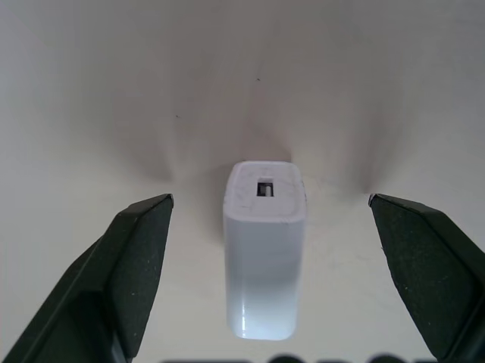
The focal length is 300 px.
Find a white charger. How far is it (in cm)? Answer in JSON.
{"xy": [264, 249], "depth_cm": 8.2}
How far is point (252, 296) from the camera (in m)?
0.089
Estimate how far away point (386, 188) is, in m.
0.108
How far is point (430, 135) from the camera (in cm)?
10.0
